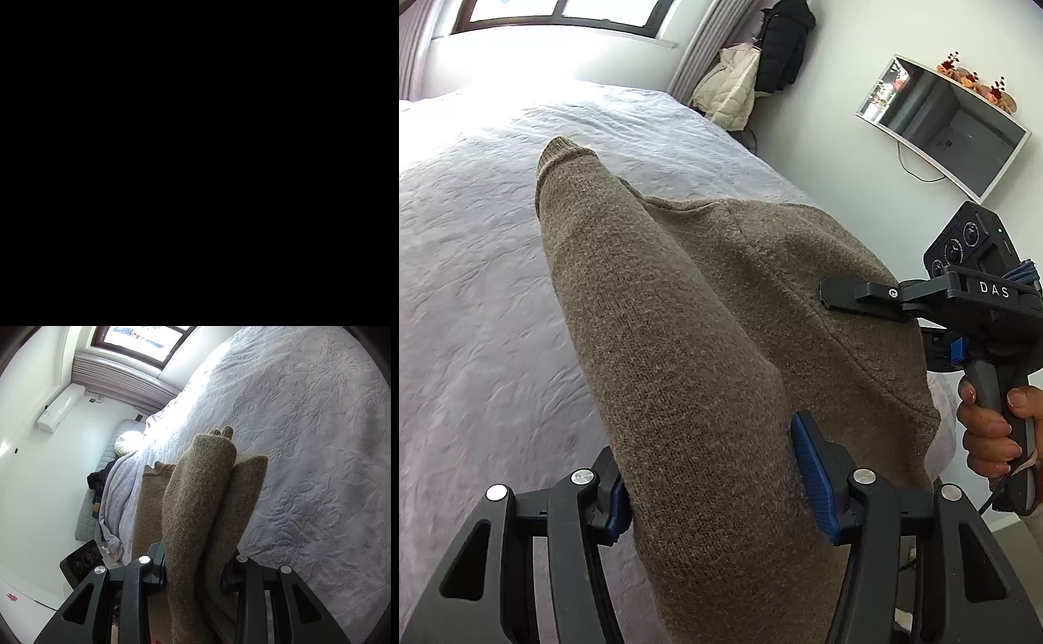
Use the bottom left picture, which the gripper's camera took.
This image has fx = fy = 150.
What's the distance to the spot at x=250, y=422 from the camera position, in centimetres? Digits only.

29.6

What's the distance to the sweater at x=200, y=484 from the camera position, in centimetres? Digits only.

8.2

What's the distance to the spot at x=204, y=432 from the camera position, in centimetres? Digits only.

49.2

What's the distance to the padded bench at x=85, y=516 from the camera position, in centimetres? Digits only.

118.6

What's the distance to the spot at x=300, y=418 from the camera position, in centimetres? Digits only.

17.7

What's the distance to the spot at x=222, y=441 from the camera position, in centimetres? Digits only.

8.2

